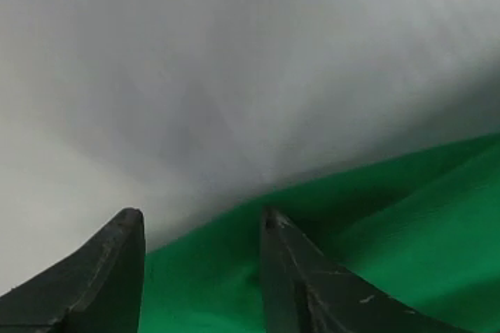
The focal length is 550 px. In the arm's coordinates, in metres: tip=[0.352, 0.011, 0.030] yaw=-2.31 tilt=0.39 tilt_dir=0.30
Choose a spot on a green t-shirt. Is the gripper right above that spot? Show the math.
Green t-shirt: at (499, 218)
Going straight down, the gripper lands at: (214, 191)
Gap right in the picture ≈ 0.069 m
Gap up in the picture ≈ 0.019 m (measured parallel to the ground, though from here the point appears below the landing spot)
Picture right, in the arm's axes = (cos(yaw), sin(yaw)) = (cos(-2.31), sin(-2.31)) = (-0.674, -0.739)
Picture up, in the arm's axes = (-sin(yaw), cos(yaw)) = (0.739, -0.674)
Move = gap right × picture right + gap up × picture up = 0.069 × (-0.674, -0.739) + 0.019 × (0.739, -0.674) = (-0.032, -0.064) m
Target = tip + move = (0.352, 0.011) + (-0.032, -0.064) = (0.320, -0.053) m
Length of the move = √((-0.032)² + (-0.064)²) = 0.072 m
Lined up (within 0.02 m)? 0.072 ≥ 0.02, so no
